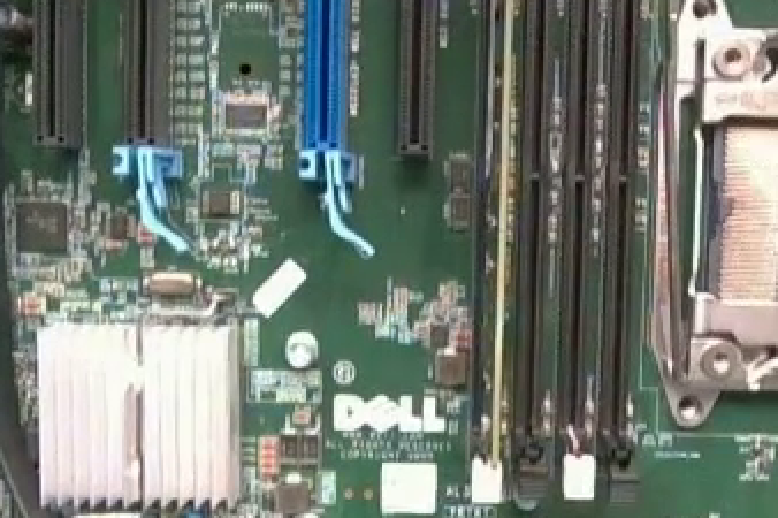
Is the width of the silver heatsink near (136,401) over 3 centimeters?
yes
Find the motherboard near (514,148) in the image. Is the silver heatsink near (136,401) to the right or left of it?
left
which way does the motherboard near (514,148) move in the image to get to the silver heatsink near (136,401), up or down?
down
